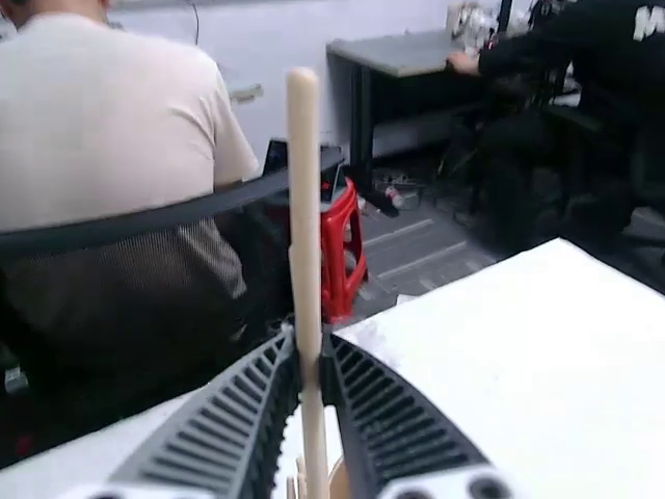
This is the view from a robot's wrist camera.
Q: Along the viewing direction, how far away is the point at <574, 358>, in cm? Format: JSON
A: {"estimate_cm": 51.7}
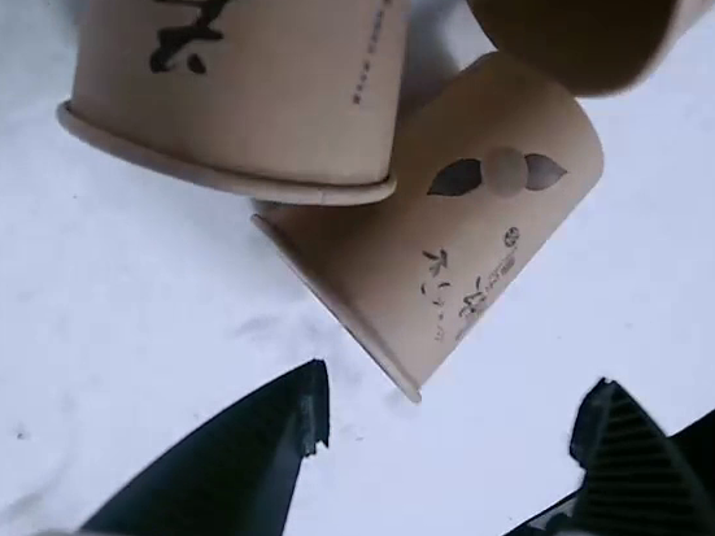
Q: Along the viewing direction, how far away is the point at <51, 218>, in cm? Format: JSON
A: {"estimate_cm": 16.8}
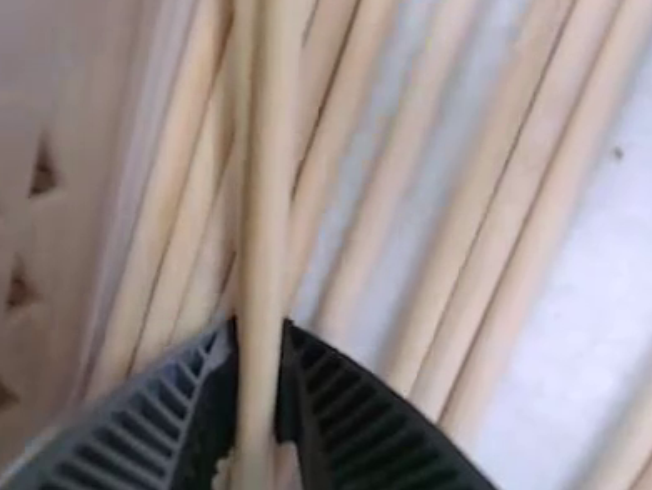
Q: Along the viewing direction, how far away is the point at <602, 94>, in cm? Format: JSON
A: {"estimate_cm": 10.6}
